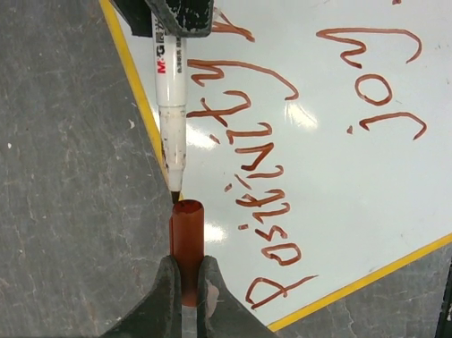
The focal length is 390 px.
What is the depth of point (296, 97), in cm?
25.5
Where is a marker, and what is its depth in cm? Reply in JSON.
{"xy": [167, 44], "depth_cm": 11.0}
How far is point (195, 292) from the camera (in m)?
0.105
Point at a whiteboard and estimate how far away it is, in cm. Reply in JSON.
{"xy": [355, 158], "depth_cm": 26.7}
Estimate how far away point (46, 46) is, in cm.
47.8
